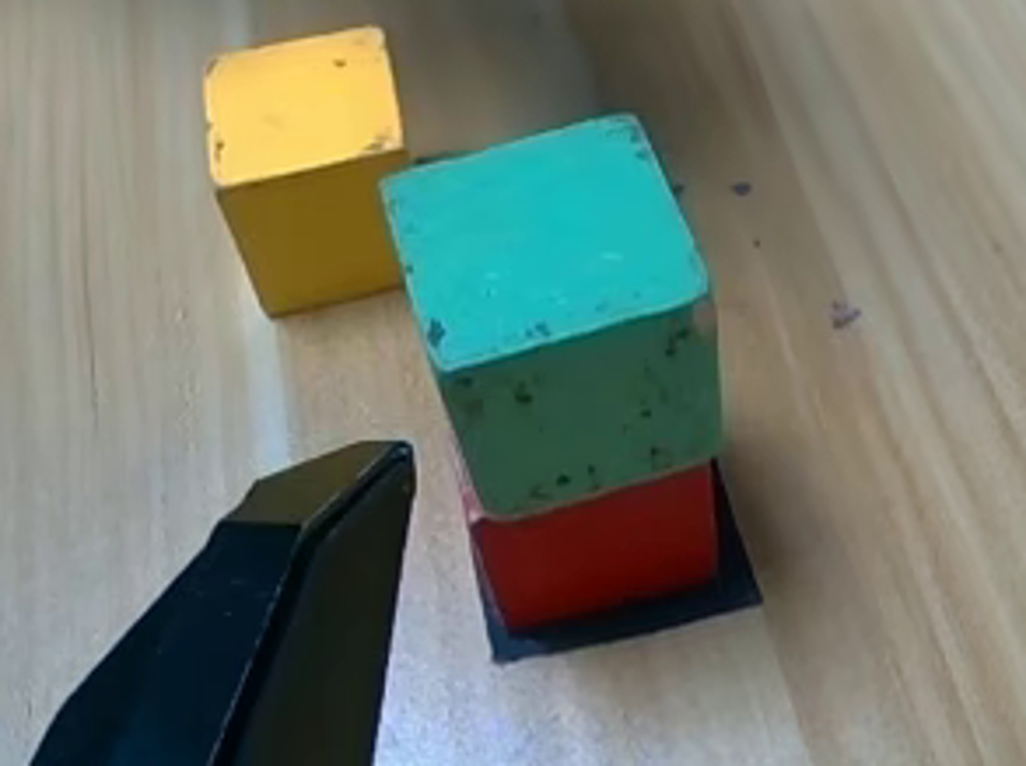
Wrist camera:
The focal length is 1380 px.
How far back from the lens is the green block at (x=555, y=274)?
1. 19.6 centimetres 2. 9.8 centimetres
1
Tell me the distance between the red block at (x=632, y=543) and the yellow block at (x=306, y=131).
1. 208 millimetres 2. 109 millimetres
2
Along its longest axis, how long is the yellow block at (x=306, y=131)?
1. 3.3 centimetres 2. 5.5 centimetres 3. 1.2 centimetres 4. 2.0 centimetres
2
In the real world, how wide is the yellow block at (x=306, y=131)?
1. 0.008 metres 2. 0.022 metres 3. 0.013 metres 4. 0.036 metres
4
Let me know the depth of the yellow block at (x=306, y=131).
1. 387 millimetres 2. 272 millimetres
2
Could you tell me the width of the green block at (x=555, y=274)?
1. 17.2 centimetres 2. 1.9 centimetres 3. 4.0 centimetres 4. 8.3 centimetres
3
